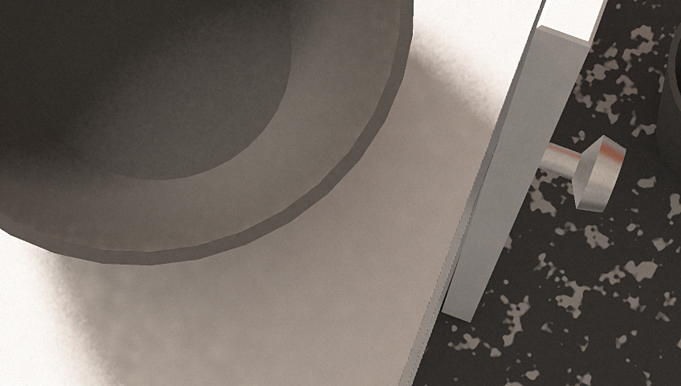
**Question:** Work out how far the spot at pixel [369, 220] is from the spot at pixel [304, 147].
(A) 0.8 centimetres (B) 2.5 centimetres (C) 1.4 centimetres (D) 0.4 centimetres
**Answer:** (B) 2.5 centimetres

**Question:** If you measured from the camera, would the spot at pixel [462, 259] or the spot at pixel [333, 144] be closer?
(A) the spot at pixel [333, 144] (B) the spot at pixel [462, 259]
**Answer:** (A) the spot at pixel [333, 144]

**Question:** How far do you reckon the spot at pixel [205, 29] is from the spot at pixel [409, 273]?
(A) 2.1 centimetres (B) 7.7 centimetres (C) 4.0 centimetres
**Answer:** (B) 7.7 centimetres

**Question:** Estimate the camera's range to the spot at pixel [409, 273].
(A) 39.7 centimetres (B) 83.1 centimetres
**Answer:** (A) 39.7 centimetres

**Question:** Tell me how far into the scene the spot at pixel [304, 147] sits, measured from the camera.
(A) 19.4 centimetres (B) 9.7 centimetres (C) 39.0 centimetres
**Answer:** (C) 39.0 centimetres

